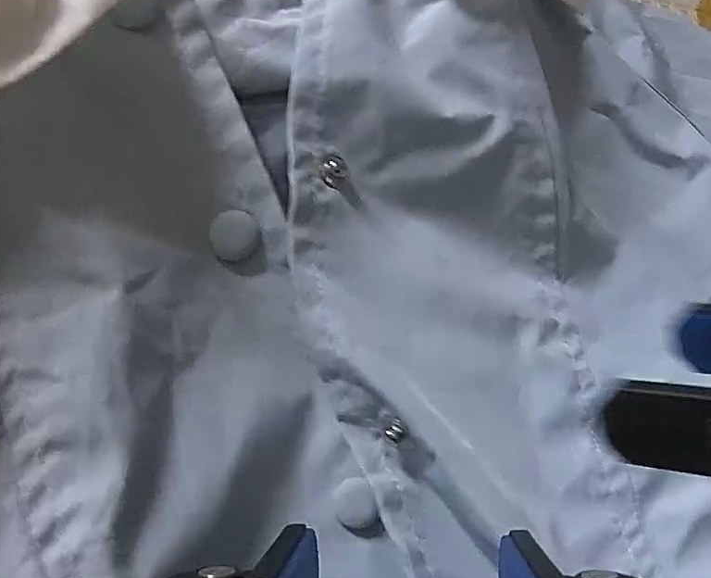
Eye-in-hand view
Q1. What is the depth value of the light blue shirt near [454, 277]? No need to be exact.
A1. roughly 8 in

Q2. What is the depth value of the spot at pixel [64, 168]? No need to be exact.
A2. roughly 6 in

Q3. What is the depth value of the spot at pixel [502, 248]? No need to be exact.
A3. roughly 9 in

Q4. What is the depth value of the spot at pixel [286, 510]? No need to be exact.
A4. roughly 7 in

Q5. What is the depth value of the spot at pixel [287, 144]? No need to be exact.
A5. roughly 8 in

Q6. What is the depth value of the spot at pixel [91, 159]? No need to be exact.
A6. roughly 7 in

